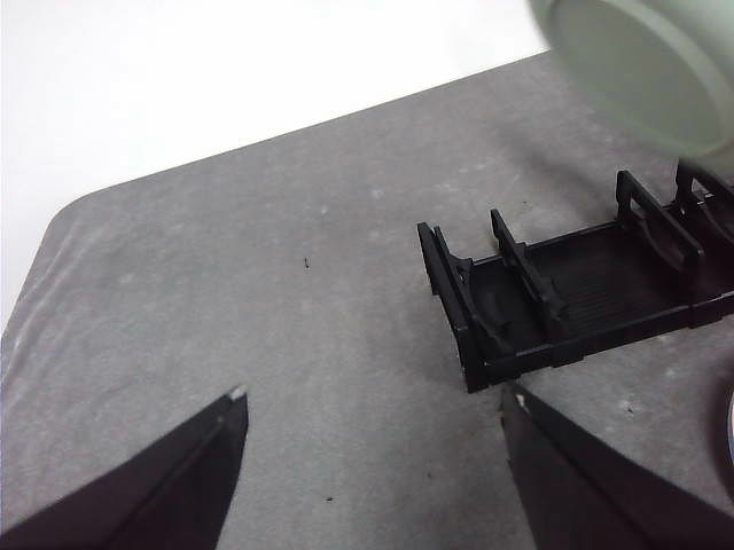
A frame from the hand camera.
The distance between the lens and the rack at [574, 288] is 43.8 cm.
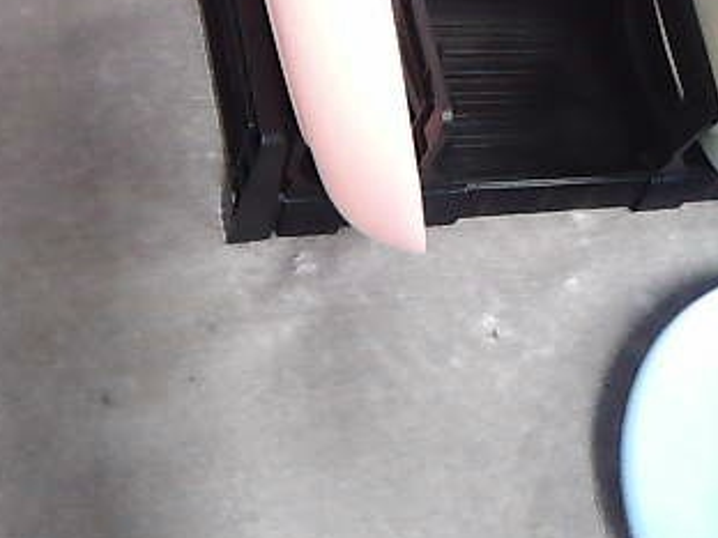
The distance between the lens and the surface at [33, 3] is 40.8 cm.
